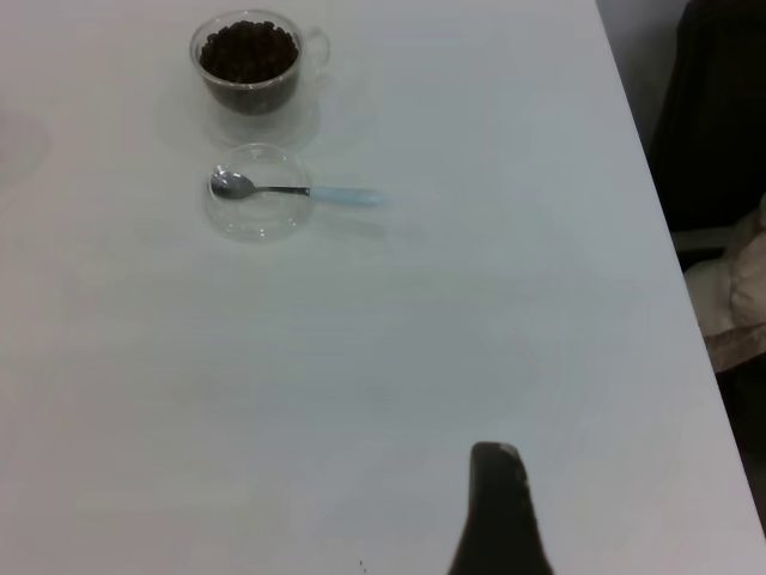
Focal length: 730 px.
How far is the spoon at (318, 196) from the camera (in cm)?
57.3
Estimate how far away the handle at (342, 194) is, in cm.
57.6
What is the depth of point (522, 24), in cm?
68.4
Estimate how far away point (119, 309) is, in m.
0.518
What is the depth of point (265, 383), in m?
0.492
